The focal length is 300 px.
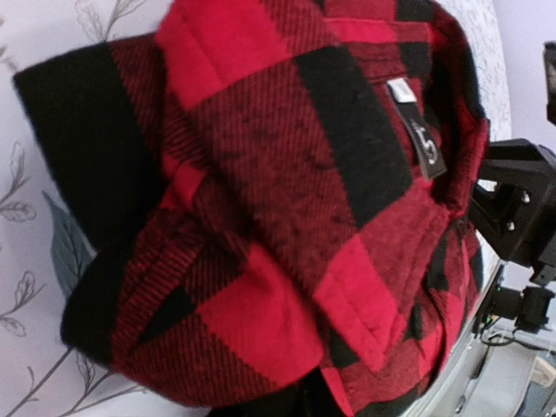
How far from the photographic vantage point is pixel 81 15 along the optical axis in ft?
0.21

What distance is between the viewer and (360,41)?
0.270 ft

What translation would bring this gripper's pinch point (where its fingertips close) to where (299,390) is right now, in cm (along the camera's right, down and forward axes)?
(0.6, -0.6, -3.0)

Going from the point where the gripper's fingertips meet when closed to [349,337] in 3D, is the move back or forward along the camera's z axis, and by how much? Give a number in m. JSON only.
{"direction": "back", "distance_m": 0.024}

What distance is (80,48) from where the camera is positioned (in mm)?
65

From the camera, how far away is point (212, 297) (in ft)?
0.20

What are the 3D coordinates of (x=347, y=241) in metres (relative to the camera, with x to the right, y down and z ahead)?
(0.017, 0.009, 0.067)

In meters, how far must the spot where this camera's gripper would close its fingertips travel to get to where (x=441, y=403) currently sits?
0.55

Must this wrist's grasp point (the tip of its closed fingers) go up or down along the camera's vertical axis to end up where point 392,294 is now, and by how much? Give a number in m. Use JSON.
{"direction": "up", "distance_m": 0.027}

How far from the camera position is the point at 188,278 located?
63 mm

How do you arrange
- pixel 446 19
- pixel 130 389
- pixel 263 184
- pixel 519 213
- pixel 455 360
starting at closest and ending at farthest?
pixel 263 184 → pixel 130 389 → pixel 446 19 → pixel 519 213 → pixel 455 360

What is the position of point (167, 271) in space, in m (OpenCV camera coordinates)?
(-0.025, 0.015, 0.064)

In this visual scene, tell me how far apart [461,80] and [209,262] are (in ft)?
0.46

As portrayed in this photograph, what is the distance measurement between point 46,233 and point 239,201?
58 mm

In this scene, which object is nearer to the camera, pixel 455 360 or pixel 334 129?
pixel 334 129

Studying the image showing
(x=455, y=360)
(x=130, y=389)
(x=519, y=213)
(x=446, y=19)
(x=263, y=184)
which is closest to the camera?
(x=263, y=184)

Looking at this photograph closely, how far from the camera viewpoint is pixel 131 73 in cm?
7.4

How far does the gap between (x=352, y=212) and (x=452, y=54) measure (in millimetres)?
114

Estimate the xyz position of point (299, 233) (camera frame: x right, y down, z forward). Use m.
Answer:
(0.005, 0.006, 0.064)

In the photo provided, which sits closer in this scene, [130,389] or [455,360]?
[130,389]

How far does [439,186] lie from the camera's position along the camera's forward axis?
109 millimetres

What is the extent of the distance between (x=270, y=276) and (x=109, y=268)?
4.3 cm

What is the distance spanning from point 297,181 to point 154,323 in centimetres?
4.7

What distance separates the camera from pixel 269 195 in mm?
62

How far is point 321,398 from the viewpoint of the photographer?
61 millimetres
